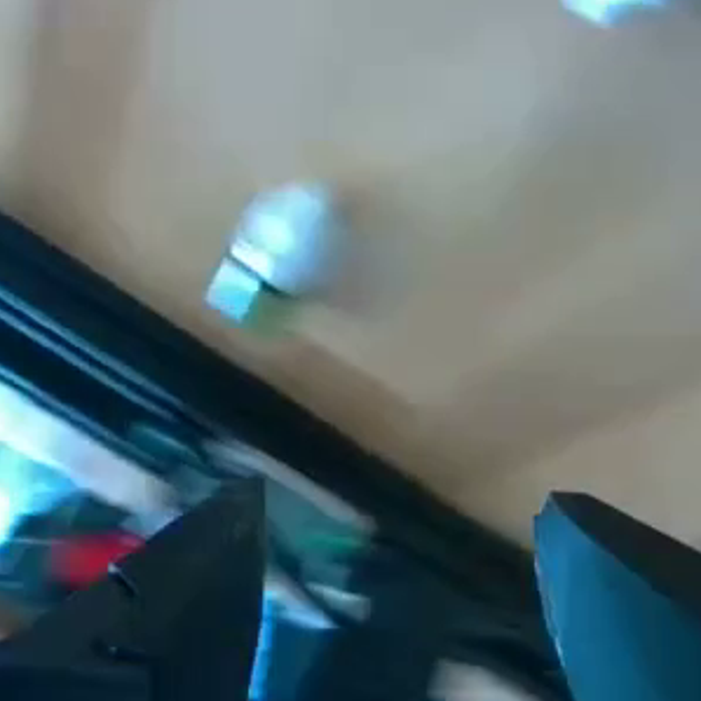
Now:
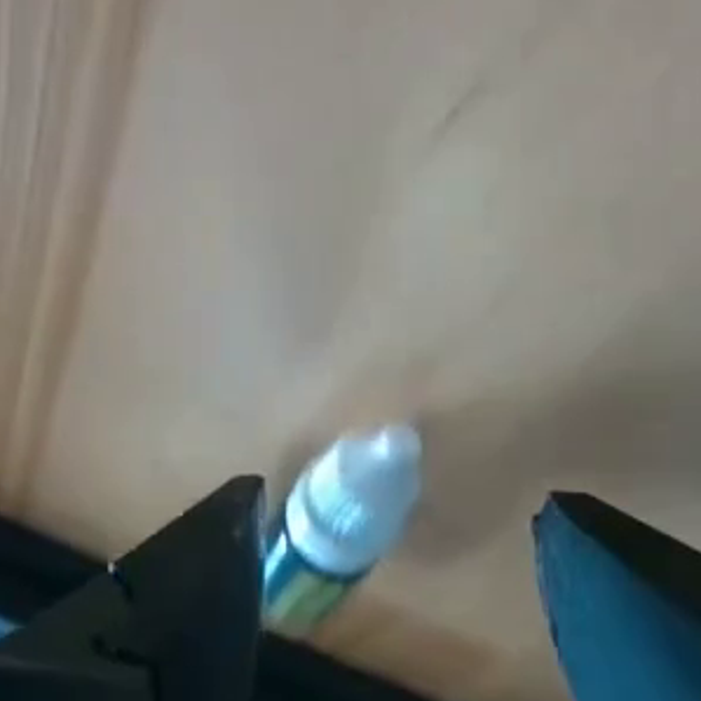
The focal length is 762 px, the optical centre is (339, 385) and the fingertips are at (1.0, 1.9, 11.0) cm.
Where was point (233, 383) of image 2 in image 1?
[226, 148]
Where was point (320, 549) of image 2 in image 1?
[268, 269]
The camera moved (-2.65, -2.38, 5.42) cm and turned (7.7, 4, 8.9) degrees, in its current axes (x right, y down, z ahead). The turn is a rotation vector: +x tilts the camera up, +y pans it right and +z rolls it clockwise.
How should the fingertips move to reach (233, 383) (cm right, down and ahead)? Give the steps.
In image 1: (226, 148)
Lens distortion: small
Without the rotation = (226, 148) rotated by (-7.7, -4, -8.9) degrees = (148, 277)
Disparity in y = 277 − 383 = -106 px
Pixels from centre = 277 − 385 = -108 px
Depth = (focal length × move down − pixels from centre × move ahead) / disparity = (762 × (-2.38) − (-108) × 5.42) / (-106) = (-1813.56 − (-585.36)) / (-106) = -1228.2 / (-106) = 11.6 cm
Right of the camera = (x − centre x) × depth / focal length = (233 − 339) × 11.6 / 762 = -1.6 cm
Down from the camera = (y − centre y) × depth / focal length = (383 − 385) × 11.6 / 762 = 0.0 cm
From the fingertips = (right, down, depth) − fingertips = (-1.6, 0.0, 11.6) − (1.0, 1.9, 11.0) = (-2.6, -1.9, 0.6) cm
Between the fingers? maybe
